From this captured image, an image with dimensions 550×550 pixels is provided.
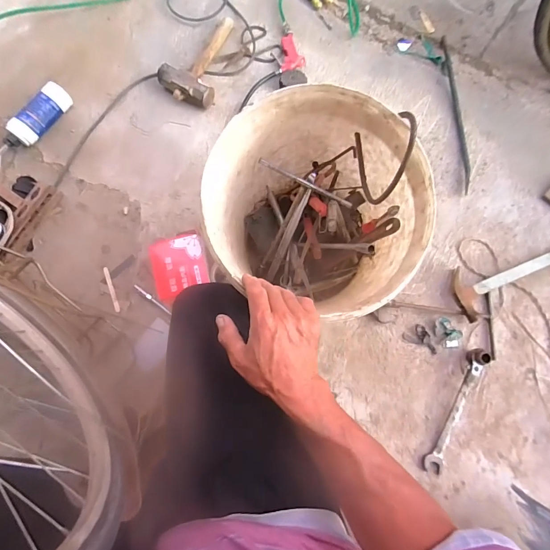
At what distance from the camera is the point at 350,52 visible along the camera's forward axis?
1020mm

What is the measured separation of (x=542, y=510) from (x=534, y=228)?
63.4 cm

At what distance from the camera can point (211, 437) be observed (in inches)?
19.23

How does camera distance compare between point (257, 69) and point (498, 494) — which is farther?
point (257, 69)

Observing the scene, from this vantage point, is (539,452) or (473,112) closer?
(539,452)

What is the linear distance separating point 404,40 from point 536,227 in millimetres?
684

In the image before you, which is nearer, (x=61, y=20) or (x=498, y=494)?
(x=498, y=494)

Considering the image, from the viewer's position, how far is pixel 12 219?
739 millimetres

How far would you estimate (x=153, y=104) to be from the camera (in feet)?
2.957

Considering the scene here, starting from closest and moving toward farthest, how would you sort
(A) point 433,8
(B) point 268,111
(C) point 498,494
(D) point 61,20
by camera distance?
1. (B) point 268,111
2. (C) point 498,494
3. (D) point 61,20
4. (A) point 433,8

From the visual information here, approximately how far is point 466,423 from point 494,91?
3.173ft

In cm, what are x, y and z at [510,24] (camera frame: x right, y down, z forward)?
(74.6, -79.5, 110.1)

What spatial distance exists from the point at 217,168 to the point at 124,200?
1.511 ft

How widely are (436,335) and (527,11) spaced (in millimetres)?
1113

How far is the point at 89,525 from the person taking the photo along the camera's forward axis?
1.097ft

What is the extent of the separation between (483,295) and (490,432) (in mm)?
302

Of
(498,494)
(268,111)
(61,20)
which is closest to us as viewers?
(268,111)

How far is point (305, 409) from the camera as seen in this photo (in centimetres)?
36.6

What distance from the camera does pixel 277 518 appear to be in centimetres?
40.1

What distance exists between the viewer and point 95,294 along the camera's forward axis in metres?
0.784

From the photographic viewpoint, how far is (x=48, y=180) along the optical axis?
839 millimetres

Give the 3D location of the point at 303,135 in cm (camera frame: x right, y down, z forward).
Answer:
(4.7, -23.4, 58.0)

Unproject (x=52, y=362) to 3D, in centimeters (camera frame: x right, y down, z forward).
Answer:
(-36.9, 14.5, 57.5)
